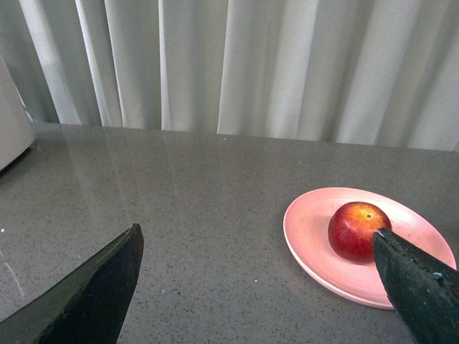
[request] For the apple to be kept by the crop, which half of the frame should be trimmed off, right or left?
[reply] left
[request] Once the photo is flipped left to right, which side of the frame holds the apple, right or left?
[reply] left
